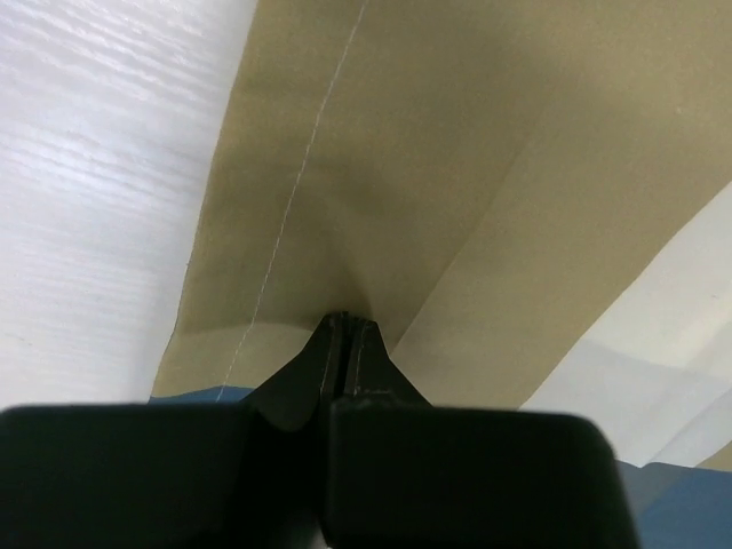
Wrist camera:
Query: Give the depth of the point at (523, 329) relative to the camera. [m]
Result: 0.162 metres
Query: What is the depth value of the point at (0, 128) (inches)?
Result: 3.9 inches
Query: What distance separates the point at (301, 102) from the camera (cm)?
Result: 10.5 centimetres
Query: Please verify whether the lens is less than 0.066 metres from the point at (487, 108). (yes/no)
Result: No
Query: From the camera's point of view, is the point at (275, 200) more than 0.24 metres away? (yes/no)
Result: No
